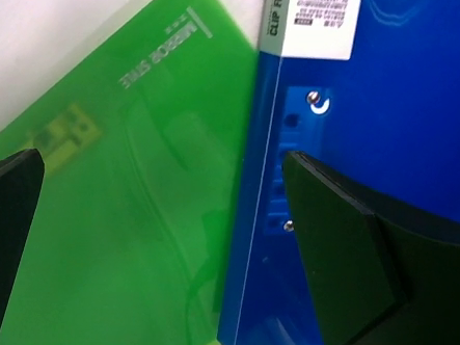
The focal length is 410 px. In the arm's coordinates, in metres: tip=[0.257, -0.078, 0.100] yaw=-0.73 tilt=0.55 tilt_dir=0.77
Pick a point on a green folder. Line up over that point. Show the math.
Green folder: at (138, 134)
Going straight down, the gripper lands at: (161, 89)
Error right in the picture ≈ -0.015 m
Error up in the picture ≈ -0.030 m
Picture right, in the arm's axes = (cos(yaw), sin(yaw)) = (cos(-0.73), sin(-0.73)) = (0.745, -0.667)
Picture up, in the arm's axes = (-sin(yaw), cos(yaw)) = (0.667, 0.745)
Move = error right × picture right + error up × picture up = -0.015 × (0.745, -0.667) + (-0.030) × (0.667, 0.745) = (-0.031, -0.012) m
New position = tip + move = (0.257, -0.078) + (-0.031, -0.012) = (0.226, -0.090) m
Length of the move = √((-0.031)² + (-0.012)²) = 0.033 m
Already lined up (within 0.02 m)? 0.033 ≥ 0.02, so no
